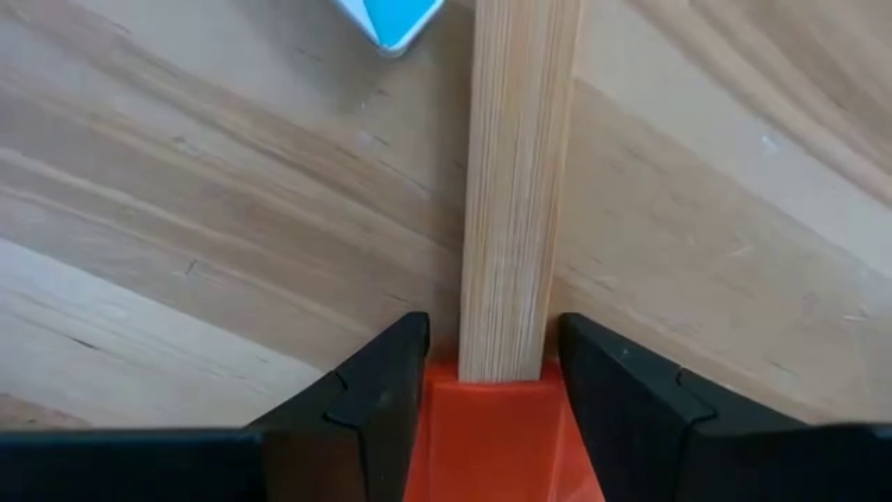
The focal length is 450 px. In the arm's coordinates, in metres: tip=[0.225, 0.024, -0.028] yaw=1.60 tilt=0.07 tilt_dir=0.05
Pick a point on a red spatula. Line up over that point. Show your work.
Red spatula: pixel (505, 417)
Going straight down, the gripper lands at: (496, 327)
Gap right in the picture ~ 0.001 m
Gap up in the picture ~ -0.009 m
Picture right, in the arm's axes = (cos(yaw), sin(yaw)) = (cos(1.60), sin(1.60)) = (-0.029, 1.000)
Picture up, in the arm's axes = (-sin(yaw), cos(yaw)) = (-1.000, -0.029)
Move = gap right * picture right + gap up * picture up = 0.001 * (-0.029, 1.000) + (-0.009) * (-1.000, -0.029) = (0.009, 0.001) m
Target = tip + move = (0.225, 0.024) + (0.009, 0.001) = (0.234, 0.025) m
Distance to move = sqrt(0.009**2 + 0.001**2) = 0.009 m
Already lined up (within 0.02 m)? 0.009 < 0.02, so yes
